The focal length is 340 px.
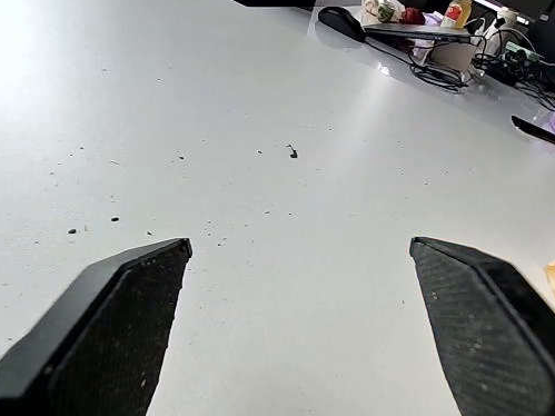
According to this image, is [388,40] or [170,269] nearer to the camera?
[170,269]

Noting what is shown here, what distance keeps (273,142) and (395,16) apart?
3.753 feet

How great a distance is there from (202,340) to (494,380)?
3.29 inches

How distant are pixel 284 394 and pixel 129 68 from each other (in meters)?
0.232

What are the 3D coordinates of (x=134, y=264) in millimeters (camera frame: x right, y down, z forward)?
(-31, 12, 73)

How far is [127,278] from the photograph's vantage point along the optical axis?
68 millimetres

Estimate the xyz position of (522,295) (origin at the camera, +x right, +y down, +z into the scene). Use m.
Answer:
(0.044, 0.016, 0.058)

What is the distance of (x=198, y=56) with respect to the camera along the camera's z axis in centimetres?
30.4

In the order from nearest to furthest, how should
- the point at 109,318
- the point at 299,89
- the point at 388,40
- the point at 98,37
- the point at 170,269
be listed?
the point at 109,318
the point at 170,269
the point at 98,37
the point at 299,89
the point at 388,40

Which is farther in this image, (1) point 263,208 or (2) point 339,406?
(1) point 263,208

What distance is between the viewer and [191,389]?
3.84 inches

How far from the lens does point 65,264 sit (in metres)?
0.118

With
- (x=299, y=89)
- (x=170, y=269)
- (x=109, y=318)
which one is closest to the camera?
(x=109, y=318)

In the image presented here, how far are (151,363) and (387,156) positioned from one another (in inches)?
9.69

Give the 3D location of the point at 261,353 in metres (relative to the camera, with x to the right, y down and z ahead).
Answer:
(-0.005, 0.050, 0.113)

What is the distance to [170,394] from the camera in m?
0.095

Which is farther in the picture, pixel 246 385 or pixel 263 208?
pixel 263 208

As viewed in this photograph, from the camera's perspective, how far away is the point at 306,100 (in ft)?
1.018

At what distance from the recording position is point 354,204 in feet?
0.671

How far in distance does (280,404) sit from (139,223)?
0.089 m

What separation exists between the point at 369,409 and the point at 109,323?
0.091m

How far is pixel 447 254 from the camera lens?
78 mm

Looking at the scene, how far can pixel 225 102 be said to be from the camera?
25.2cm
